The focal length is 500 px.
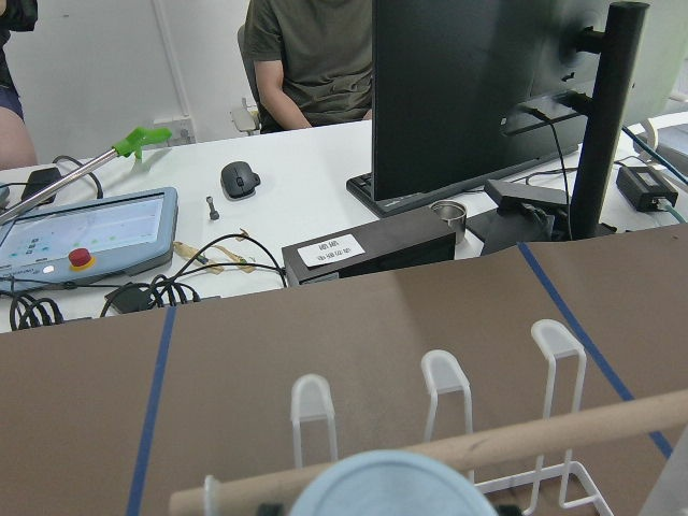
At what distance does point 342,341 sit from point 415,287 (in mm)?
107

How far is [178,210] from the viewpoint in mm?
908

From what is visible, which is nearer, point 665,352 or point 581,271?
point 665,352

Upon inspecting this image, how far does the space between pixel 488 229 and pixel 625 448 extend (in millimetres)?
442

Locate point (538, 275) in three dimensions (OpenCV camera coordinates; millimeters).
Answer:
(207, 21, 533)

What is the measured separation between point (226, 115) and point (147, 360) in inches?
79.28

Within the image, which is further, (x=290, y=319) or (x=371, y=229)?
(x=371, y=229)

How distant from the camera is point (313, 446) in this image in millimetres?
395

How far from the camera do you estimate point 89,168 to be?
0.963 m

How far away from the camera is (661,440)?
37.8cm

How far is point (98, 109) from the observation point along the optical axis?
2208 millimetres

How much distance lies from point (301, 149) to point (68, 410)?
74.6 cm

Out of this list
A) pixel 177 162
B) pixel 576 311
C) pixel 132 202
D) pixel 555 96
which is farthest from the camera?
pixel 177 162

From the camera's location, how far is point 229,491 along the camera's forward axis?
18.8 cm

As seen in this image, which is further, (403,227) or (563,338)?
(403,227)

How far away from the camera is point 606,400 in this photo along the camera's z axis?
0.408 m

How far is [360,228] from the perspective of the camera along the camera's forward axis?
699mm

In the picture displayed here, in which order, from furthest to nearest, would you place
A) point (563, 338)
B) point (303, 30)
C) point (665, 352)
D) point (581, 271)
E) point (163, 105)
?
point (163, 105) → point (303, 30) → point (581, 271) → point (665, 352) → point (563, 338)

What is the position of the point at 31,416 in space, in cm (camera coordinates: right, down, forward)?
(-27.8, 14.2, 43.8)

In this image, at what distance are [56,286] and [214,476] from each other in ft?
1.625

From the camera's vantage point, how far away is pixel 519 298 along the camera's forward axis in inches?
20.09

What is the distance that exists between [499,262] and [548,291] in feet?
0.208

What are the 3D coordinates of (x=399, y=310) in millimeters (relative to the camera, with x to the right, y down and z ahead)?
(55, 55, 511)
